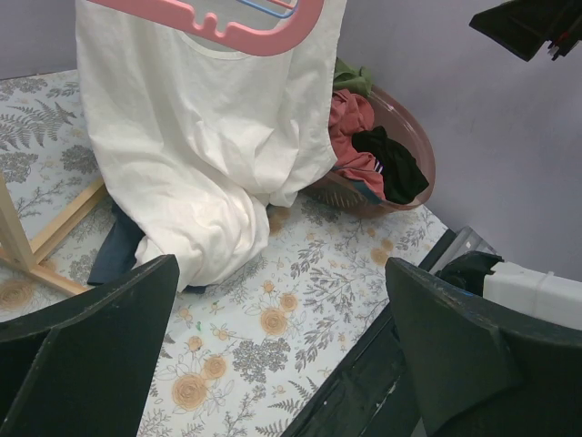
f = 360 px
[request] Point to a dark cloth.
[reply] (119, 250)
